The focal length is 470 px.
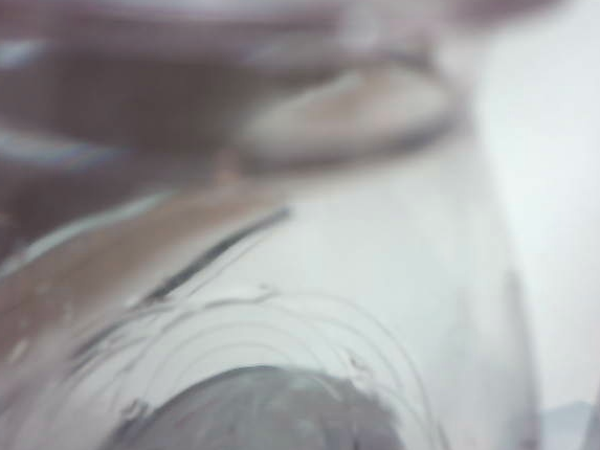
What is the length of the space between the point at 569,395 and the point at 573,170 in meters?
0.19

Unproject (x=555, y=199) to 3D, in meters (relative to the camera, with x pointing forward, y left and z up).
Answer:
(0.335, -0.178, 0.018)

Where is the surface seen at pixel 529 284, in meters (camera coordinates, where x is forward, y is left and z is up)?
(0.283, -0.136, -0.035)

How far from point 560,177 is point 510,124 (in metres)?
0.09

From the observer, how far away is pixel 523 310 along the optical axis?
0.27m

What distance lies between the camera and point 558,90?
447 mm

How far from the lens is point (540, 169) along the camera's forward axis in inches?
14.33

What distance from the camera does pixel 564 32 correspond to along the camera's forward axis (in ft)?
1.76

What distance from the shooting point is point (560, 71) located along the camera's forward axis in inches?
18.61

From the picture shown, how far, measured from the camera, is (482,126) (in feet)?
1.40

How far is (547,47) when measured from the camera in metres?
0.52

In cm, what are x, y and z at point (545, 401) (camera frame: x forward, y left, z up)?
(23.0, -11.8, -8.5)

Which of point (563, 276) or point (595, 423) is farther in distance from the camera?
point (563, 276)

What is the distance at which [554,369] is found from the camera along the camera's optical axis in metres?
0.24

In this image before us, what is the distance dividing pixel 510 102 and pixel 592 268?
0.22 meters

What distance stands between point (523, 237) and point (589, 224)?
4.2 cm

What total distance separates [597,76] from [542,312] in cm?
30.1

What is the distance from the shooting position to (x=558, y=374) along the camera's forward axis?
238 mm

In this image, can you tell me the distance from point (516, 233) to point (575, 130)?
139 millimetres
